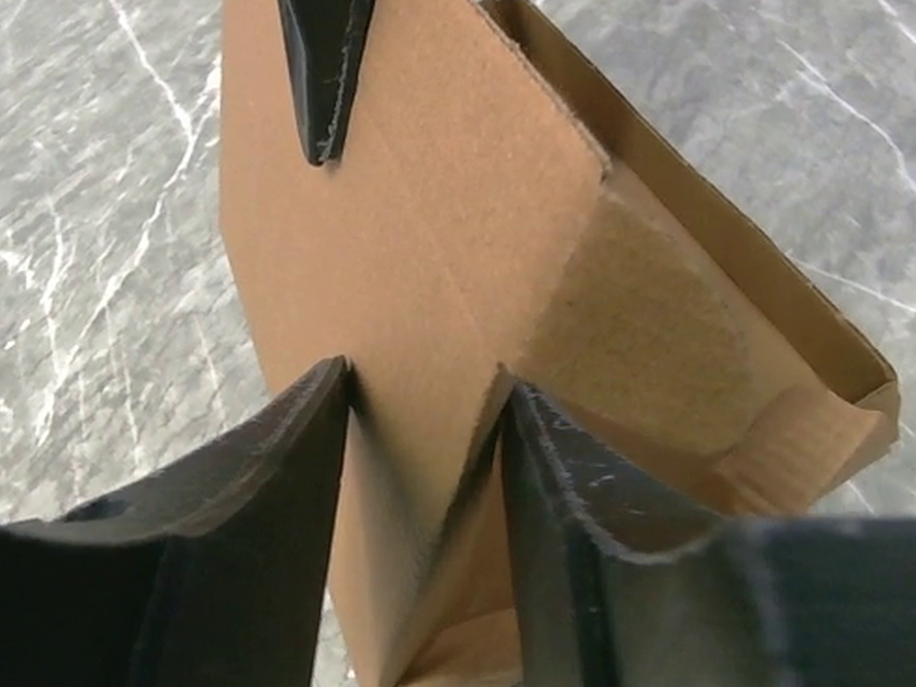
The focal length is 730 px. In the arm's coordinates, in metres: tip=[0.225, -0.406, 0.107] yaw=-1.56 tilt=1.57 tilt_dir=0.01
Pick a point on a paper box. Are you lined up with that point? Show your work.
Paper box: pixel (506, 224)
Going straight down, the gripper lands at: (423, 380)
Gap right in the picture ≈ 0.026 m
Gap up in the picture ≈ -0.018 m (measured in the arm's xy plane; from this camera angle, the point appears above the landing spot)
Picture right, in the arm's axes = (cos(yaw), sin(yaw)) = (cos(-1.56), sin(-1.56)) = (0.011, -1.000)
Picture up, in the arm's axes = (-sin(yaw), cos(yaw)) = (1.000, 0.011)
Move = gap right × picture right + gap up × picture up = 0.026 × (0.011, -1.000) + (-0.018) × (1.000, 0.011) = (-0.018, -0.026) m
Target = tip + move = (0.225, -0.406) + (-0.018, -0.026) = (0.207, -0.432) m
Length of the move = √((-0.018)² + (-0.026)²) = 0.032 m
Lined up (within 0.02 m)? 0.032 ≥ 0.02, so no
